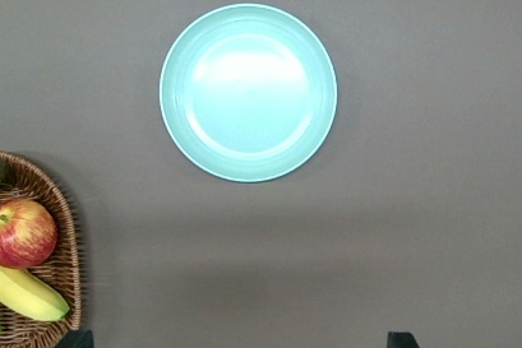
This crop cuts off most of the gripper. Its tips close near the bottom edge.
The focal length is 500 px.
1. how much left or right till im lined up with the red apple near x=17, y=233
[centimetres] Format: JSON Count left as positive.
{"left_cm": 25.9}
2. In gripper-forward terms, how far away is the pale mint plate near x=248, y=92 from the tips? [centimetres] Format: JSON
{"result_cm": 41.7}
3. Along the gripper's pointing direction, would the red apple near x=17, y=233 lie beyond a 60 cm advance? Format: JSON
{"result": false}
